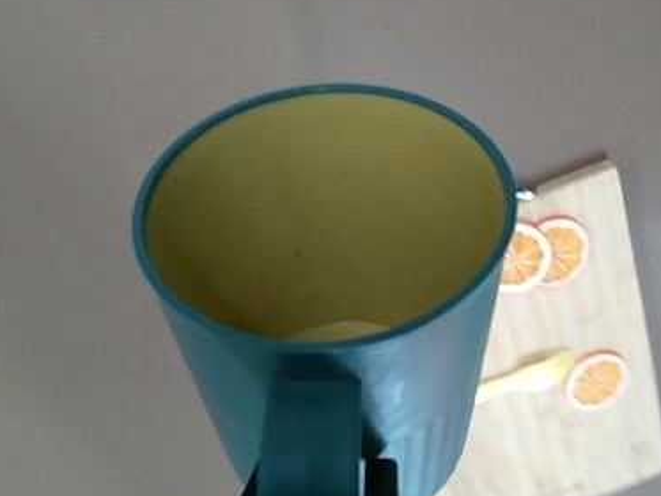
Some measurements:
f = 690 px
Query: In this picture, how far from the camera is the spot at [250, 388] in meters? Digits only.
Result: 0.131
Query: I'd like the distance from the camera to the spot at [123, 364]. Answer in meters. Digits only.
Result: 0.525
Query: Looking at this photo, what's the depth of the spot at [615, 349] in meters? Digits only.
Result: 0.562
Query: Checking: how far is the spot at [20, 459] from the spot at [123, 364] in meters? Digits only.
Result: 0.121
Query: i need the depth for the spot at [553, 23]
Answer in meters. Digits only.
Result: 0.458
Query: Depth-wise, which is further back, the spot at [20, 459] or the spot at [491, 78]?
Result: spot at [20, 459]
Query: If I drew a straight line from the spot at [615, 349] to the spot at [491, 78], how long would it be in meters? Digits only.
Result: 0.257
